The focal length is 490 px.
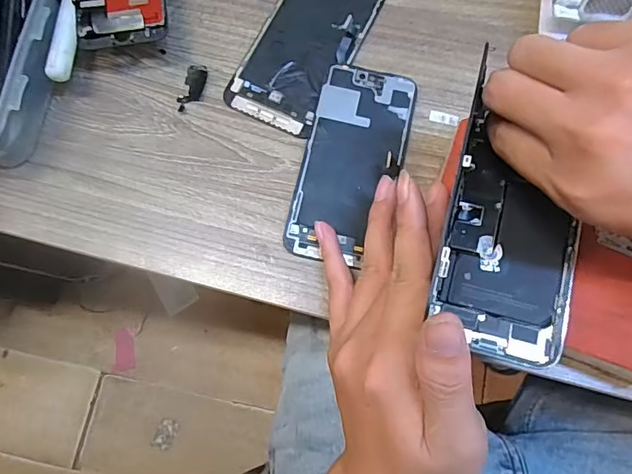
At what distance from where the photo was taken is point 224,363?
3.388 feet

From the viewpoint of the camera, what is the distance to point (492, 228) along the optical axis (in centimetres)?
27.7

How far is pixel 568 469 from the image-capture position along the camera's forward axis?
0.433 m

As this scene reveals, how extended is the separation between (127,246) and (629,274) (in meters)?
0.310

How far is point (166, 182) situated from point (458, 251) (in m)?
0.202

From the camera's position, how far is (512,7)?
35.9cm

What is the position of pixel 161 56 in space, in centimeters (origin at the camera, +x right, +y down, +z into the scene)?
(-11.7, -13.7, 35.8)

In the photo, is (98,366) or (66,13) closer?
(66,13)

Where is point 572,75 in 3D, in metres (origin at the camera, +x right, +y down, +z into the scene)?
(0.110, -0.069, 0.203)

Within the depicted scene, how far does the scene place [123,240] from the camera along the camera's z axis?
0.331 m

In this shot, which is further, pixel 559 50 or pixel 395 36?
pixel 395 36

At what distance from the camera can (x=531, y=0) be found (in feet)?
1.175

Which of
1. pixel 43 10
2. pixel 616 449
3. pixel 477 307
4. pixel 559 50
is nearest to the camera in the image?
pixel 559 50

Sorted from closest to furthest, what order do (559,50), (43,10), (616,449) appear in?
(559,50), (43,10), (616,449)

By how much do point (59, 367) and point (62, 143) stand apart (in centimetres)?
84.4

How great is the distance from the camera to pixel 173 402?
101.7cm

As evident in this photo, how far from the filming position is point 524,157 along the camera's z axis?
228mm

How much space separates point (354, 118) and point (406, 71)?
0.056 metres

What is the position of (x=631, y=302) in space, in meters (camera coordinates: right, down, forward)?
(0.177, 0.036, 0.275)

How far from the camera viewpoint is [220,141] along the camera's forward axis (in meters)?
0.345

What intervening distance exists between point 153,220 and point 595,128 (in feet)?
0.876

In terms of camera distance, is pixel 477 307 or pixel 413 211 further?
pixel 477 307

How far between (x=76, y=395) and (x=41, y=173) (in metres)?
0.824
